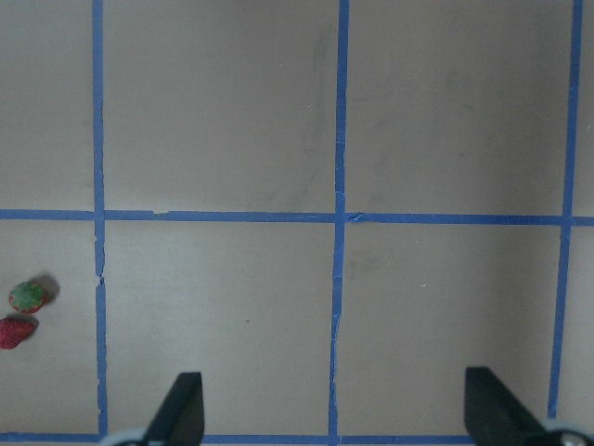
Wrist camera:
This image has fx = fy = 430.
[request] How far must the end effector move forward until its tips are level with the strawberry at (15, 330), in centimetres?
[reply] approximately 25.3 centimeters
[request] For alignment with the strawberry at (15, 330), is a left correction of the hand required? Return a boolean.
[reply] true
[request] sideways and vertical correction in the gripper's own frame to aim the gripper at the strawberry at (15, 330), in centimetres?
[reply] left 29.4 centimeters and down 7.4 centimeters
